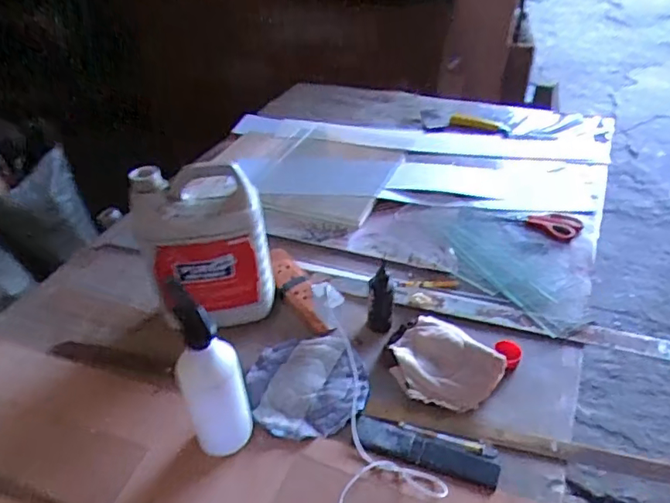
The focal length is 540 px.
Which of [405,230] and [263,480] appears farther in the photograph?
[405,230]

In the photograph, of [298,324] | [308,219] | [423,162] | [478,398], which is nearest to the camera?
[478,398]

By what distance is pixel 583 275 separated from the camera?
3.022 feet

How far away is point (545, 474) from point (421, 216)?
1.826 feet

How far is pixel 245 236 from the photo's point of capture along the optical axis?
0.764 m

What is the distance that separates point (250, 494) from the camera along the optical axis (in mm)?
641

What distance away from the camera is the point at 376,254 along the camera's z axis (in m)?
0.984

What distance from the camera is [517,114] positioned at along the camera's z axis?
1.459m

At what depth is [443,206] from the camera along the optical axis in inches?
43.83

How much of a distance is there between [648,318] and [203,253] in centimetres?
175.2

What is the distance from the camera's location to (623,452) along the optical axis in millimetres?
1531

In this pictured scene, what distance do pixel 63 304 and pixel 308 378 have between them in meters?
0.452

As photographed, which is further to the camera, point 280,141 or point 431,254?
point 280,141

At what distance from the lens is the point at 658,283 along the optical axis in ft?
6.745

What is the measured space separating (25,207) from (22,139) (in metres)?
0.282

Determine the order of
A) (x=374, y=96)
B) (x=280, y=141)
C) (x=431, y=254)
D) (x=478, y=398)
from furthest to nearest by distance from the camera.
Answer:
(x=374, y=96) → (x=280, y=141) → (x=431, y=254) → (x=478, y=398)

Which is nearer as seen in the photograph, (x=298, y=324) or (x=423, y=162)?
(x=298, y=324)

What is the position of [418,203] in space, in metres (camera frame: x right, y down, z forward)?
(0.174, -0.100, 1.116)

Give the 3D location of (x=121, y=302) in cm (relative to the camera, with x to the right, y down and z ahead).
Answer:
(-36.7, 8.7, 92.5)

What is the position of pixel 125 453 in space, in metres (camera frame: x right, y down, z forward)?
(-0.272, 0.263, 0.699)

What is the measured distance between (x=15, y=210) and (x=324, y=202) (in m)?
0.919

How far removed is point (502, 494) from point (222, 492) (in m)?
0.330

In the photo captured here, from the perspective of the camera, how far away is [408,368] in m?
0.762
